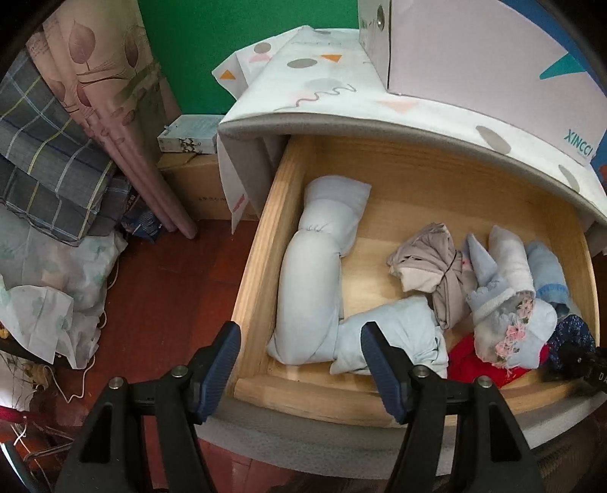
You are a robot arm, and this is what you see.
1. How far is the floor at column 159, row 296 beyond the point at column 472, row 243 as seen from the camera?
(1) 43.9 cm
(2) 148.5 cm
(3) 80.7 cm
1
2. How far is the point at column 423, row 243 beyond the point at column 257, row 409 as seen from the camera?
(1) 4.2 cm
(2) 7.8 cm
2
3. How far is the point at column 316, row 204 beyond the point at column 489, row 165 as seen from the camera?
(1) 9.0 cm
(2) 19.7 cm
1
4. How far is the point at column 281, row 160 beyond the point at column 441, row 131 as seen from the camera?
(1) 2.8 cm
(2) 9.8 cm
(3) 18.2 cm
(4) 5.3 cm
2
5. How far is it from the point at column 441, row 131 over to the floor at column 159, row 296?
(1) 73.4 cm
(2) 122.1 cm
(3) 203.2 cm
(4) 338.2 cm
1
